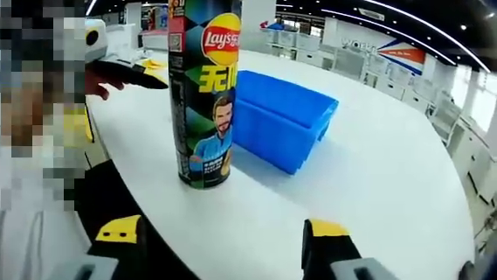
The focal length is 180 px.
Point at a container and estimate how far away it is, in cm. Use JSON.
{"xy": [204, 8], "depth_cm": 11.4}
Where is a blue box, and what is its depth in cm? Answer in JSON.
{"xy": [279, 130], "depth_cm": 21.9}
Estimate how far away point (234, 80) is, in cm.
16.3
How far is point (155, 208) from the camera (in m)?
0.178
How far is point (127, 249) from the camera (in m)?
0.064
